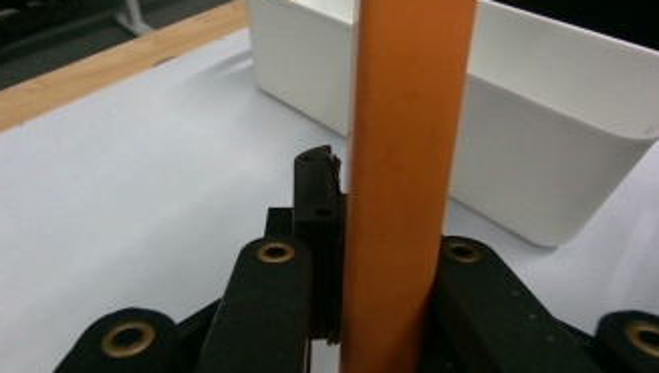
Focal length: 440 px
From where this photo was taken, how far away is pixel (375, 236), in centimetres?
Around 6.6 centimetres.
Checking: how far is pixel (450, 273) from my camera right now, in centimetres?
The depth is 7.2 centimetres.
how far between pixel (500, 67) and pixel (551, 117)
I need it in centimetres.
~10.8 centimetres
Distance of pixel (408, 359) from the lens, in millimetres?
Close to 75 millimetres.
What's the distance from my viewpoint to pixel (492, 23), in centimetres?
Roughly 30.0 centimetres.
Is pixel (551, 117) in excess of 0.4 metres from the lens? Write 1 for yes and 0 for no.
0
